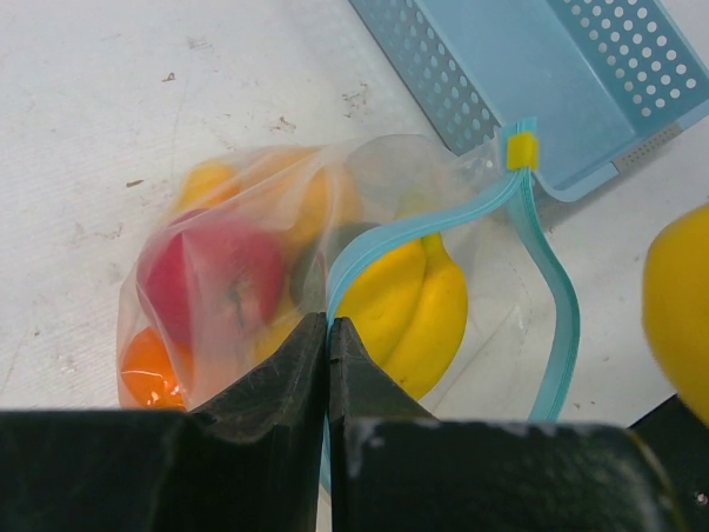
Give me the difference in range between point (247, 268) and point (274, 481), the first being farther.

Something like 208 mm.

What is the depth value of point (74, 100)?

377 mm from the camera.

Could you estimate how far point (102, 207) is from the camera?

The camera is 365 mm from point (102, 207).

What's the depth to point (488, 133)?

Point (488, 133) sits about 383 mm away.

Any idea how far point (102, 207) is from point (247, 268)?

Straight line: 167 mm.

What distance separates point (74, 100) from point (476, 84)?

That's roughly 298 mm.

how far between point (274, 481) and point (171, 40)

They're about 428 mm apart.

What's the camera's distance to point (171, 40)?

About 407 mm from the camera.

